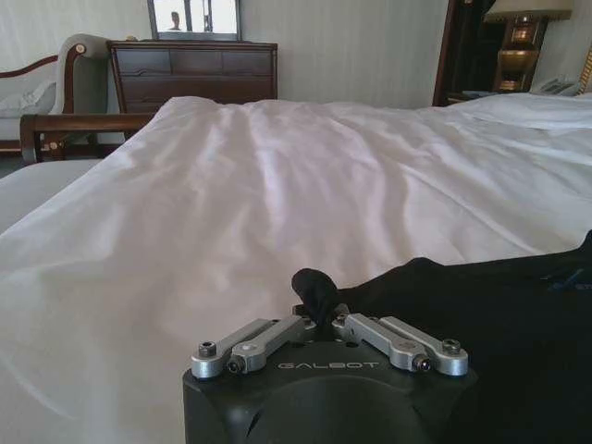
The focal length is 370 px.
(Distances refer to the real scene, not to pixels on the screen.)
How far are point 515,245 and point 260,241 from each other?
23.8cm

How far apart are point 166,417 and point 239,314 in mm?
88

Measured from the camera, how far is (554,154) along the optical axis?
71.4cm

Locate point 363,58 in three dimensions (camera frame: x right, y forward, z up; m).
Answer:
(0.579, 3.212, 1.487)

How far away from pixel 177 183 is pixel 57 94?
239.5 cm

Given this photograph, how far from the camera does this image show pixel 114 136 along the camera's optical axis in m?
3.034

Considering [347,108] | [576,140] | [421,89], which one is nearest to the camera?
[576,140]

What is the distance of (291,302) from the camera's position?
0.268 metres

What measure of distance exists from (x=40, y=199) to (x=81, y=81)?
1832 mm

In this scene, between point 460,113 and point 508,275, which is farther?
point 460,113

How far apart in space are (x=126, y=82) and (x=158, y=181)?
251.3 cm

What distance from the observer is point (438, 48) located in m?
3.261

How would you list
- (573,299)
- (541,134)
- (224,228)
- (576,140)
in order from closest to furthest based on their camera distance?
(573,299) < (224,228) < (576,140) < (541,134)

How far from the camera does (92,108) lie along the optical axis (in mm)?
2630

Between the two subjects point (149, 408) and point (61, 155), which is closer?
point (149, 408)

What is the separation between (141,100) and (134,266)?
2.689 meters

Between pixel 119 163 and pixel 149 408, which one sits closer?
pixel 149 408

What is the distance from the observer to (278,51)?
10.115ft

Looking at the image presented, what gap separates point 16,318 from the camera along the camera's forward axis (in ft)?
0.651

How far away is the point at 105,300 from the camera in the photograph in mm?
231

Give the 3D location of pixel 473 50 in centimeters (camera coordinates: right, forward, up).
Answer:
(152.4, 314.5, 153.5)

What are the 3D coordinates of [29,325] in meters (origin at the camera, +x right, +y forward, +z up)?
(-0.145, 0.195, -0.053)

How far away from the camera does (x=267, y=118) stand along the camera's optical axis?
0.956m
